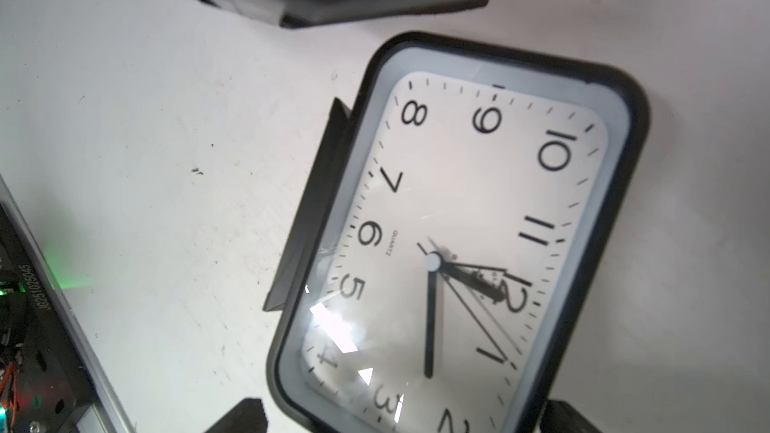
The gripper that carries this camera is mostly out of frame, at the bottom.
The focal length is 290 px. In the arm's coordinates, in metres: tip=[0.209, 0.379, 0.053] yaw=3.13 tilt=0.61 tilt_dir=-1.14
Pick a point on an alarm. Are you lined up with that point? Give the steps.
Alarm: at (480, 155)
Going straight down, the gripper lands at: (412, 395)
Error right in the image: about 0.025 m
Error up in the image: about 0.083 m
Image right, in the arm's axes = (cos(yaw), sin(yaw)) = (cos(3.13), sin(3.13)) = (-1.000, 0.012)
Image up, in the arm's axes = (-sin(yaw), cos(yaw)) = (-0.012, -1.000)
Move = error right * image right + error up * image up = 0.025 * (-1.000, 0.012) + 0.083 * (-0.012, -1.000) = (-0.026, -0.083) m
New position = tip + move = (0.209, 0.379) + (-0.026, -0.083) = (0.183, 0.296) m
Length of the move = sqrt((-0.026)^2 + (-0.083)^2) = 0.087 m
Lined up (within 0.02 m)? 0.087 >= 0.02, so no
